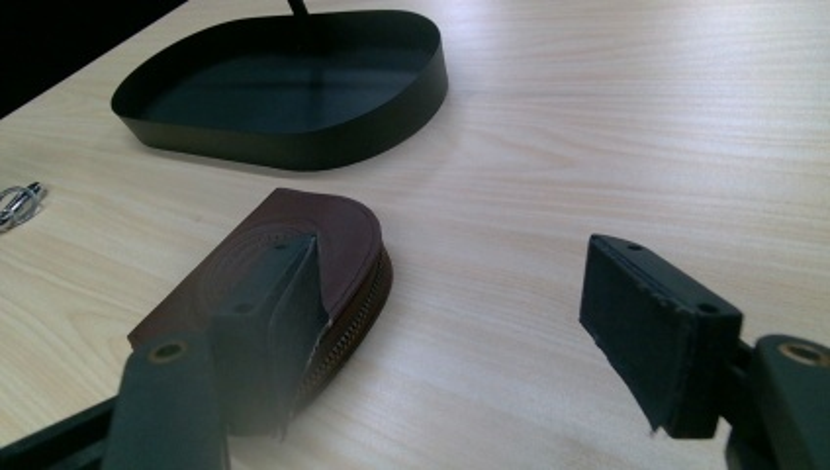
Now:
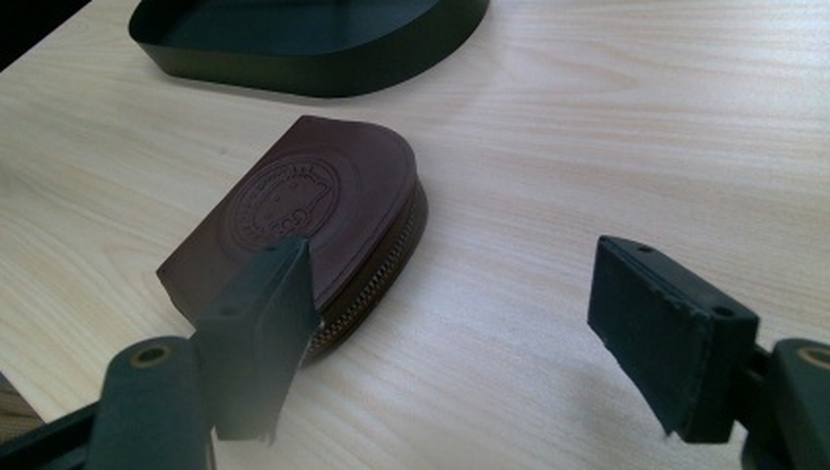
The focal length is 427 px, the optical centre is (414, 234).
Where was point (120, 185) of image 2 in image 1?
[90, 251]
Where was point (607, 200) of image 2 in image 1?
[551, 265]
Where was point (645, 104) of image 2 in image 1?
[580, 181]
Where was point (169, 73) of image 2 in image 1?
[146, 144]
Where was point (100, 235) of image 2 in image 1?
[66, 301]
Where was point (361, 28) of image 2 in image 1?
[333, 109]
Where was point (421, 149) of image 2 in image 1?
[386, 219]
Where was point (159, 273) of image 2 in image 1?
[130, 337]
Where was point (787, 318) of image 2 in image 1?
hidden
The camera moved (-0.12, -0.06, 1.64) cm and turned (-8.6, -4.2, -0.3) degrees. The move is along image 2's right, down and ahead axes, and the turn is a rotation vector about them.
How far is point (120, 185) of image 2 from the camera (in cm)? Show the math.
Same point in image 1: (90, 251)
Lens distortion: small
Without the rotation = (90, 251) rotated by (8.6, 4.2, 0.3) degrees = (135, 186)
Parallax in x = 135 − 120 = 15 px
Pixels from centre = 135 − 414 = -279 px
Depth = (focal length × move right − pixels from centre × move ahead) / parallax = (427 × (-0.12) − (-279) × 1.64) / 15 = (-51.24 − (-457.56)) / 15 = 406.32 / 15 = 27.1 cm
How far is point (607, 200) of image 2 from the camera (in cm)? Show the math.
Same point in image 1: (551, 265)
Lens distortion: small
Without the rotation = (551, 265) rotated by (8.6, 4.2, 0.3) degrees = (587, 202)
Parallax in x = 587 − 607 = -20 px
Pixels from centre = 587 − 414 = 173 px
Depth = (focal length × move right − pixels from centre × move ahead) / parallax = (427 × (-0.12) − 173 × 1.64) / (-20) = (-51.24 − 283.72) / (-20) = -334.96 / (-20) = 16.7 cm
